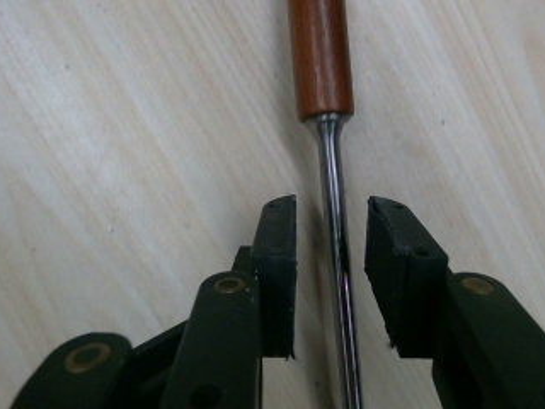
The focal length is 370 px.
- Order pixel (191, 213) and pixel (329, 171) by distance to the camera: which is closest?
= pixel (329, 171)
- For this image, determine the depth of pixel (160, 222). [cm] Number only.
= 12.3
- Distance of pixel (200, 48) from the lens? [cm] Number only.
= 12.2
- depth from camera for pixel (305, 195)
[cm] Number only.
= 12.7
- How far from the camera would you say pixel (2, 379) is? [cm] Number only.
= 12.2
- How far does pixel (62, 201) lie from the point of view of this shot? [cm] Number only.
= 12.1
